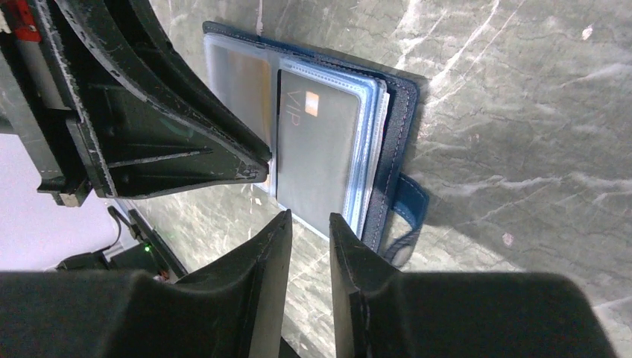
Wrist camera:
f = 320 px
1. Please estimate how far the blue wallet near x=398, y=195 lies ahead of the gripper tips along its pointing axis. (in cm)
Close to 1.3 cm.
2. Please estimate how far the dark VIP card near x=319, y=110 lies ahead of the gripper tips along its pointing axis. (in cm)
Close to 5.1 cm.
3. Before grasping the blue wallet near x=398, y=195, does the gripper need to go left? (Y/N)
N
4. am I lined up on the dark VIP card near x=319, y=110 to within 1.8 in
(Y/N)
Y
